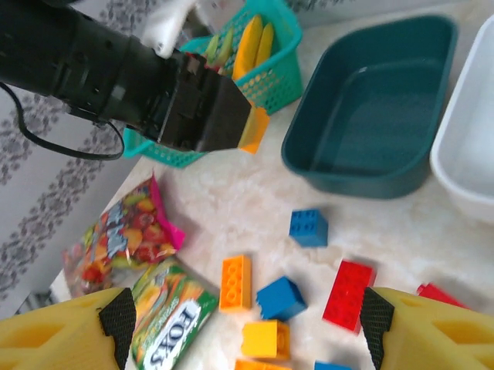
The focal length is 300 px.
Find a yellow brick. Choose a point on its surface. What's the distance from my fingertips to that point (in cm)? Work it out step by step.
Where the fingertips would meet: pixel (249, 302), depth ≈ 9.3 cm
Yellow brick: pixel (266, 338), depth ≈ 29.9 cm
Ahead = object depth - fingertip depth = 29.9 - 9.3 = 20.6 cm
Right of the fingertips ≈ 1.9 cm
Down from the fingertips ≈ 11.4 cm
Total distance = √(ahead² + right² + down²) = √(20.6² + 1.9² + 11.4²) = 23.6 cm
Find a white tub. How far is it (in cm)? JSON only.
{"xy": [461, 153], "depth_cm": 31.3}
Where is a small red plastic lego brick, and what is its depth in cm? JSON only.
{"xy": [429, 290], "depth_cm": 24.9}
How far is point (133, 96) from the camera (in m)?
0.197
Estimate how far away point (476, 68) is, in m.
0.311
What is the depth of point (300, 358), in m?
0.302
